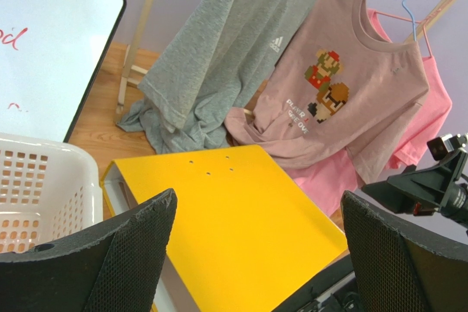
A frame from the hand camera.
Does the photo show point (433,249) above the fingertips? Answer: no
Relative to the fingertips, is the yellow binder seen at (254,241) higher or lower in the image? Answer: lower
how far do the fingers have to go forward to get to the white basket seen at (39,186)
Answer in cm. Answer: 9.1 centimetres
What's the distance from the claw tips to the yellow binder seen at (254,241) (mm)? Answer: 272 millimetres
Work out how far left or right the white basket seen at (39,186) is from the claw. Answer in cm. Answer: left 24.6 centimetres
